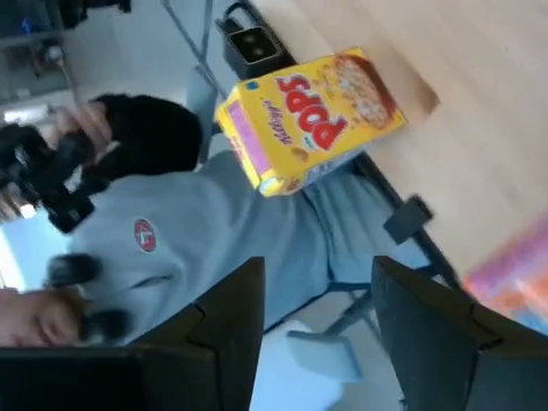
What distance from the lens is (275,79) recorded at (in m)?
0.253

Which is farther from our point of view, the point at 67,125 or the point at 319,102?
the point at 67,125

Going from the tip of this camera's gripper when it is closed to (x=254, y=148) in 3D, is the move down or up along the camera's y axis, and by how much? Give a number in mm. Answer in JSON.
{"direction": "up", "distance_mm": 57}

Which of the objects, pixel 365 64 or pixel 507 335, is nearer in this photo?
pixel 507 335

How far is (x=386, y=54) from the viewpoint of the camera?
0.899 feet

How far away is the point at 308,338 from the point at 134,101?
0.607 meters

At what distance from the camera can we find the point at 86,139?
51.1 centimetres

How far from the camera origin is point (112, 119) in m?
0.555

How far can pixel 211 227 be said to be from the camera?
24.65 inches

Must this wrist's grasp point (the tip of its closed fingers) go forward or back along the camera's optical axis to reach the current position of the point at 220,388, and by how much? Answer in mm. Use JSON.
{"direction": "back", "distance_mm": 49}

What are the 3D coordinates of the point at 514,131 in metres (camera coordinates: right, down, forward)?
(0.145, -0.044, 0.218)

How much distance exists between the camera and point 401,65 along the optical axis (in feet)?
0.878

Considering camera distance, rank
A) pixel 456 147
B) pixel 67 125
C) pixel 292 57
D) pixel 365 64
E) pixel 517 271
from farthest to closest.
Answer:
pixel 67 125 > pixel 292 57 > pixel 365 64 > pixel 456 147 > pixel 517 271

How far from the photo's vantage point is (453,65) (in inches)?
9.20

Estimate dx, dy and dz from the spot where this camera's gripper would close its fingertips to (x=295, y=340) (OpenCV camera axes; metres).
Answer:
(0.037, 0.302, 0.761)

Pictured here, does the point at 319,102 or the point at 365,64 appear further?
the point at 365,64

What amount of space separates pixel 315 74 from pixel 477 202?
14.7 centimetres

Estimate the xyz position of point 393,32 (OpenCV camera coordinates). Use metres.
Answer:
(0.085, -0.124, 0.262)

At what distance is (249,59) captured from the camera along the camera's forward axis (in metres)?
0.357

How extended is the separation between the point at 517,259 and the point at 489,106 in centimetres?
14.8

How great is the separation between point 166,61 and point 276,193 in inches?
124.19

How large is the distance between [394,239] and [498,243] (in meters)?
0.093

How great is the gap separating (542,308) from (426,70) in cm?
19.0

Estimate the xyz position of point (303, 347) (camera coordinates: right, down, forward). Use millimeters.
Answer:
(67, 329, 846)

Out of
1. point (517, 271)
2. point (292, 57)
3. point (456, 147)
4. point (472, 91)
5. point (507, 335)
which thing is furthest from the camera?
point (292, 57)

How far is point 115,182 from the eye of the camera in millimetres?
596

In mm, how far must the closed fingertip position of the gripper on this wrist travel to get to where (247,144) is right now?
152
